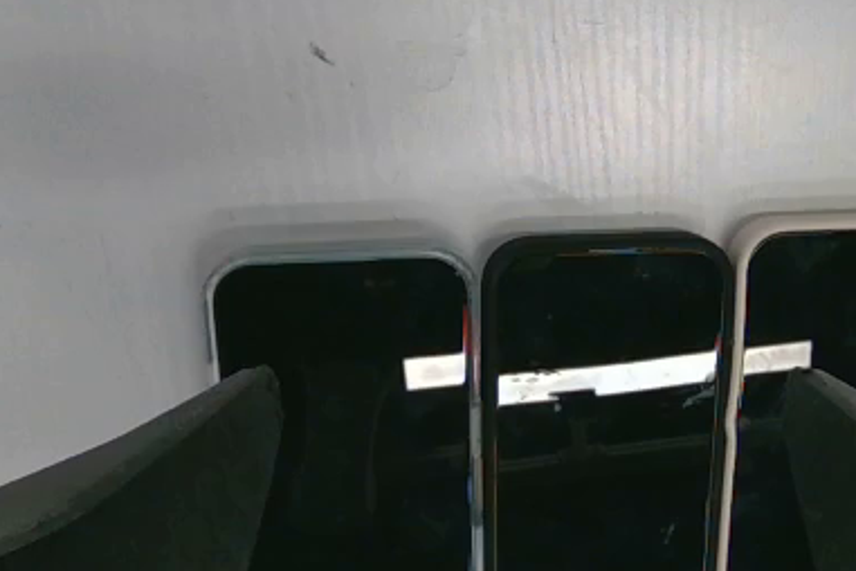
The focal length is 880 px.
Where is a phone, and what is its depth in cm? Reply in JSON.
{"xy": [607, 324], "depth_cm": 26.0}
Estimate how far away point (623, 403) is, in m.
0.27
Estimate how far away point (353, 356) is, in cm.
24.7
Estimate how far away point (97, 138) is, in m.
0.23
